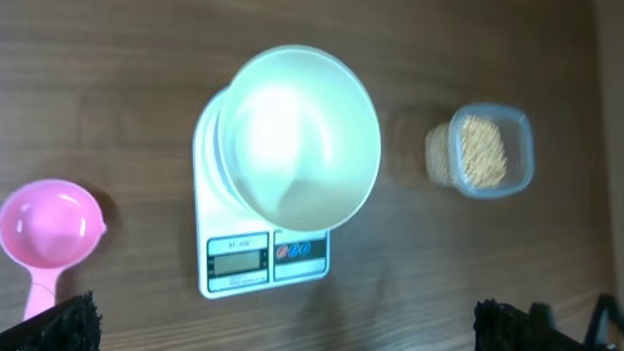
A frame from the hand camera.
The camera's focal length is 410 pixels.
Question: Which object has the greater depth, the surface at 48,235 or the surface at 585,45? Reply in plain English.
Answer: The more distant is the surface at 585,45.

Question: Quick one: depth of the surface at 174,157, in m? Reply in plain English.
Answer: It's roughly 0.40 m from the lens.

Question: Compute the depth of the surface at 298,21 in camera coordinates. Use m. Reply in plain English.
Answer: Roughly 0.48 m.

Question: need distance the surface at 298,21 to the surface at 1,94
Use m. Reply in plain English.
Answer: About 0.31 m.

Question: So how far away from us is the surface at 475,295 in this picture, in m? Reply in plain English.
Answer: Maybe 0.62 m.

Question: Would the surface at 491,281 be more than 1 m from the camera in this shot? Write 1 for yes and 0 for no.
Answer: 0

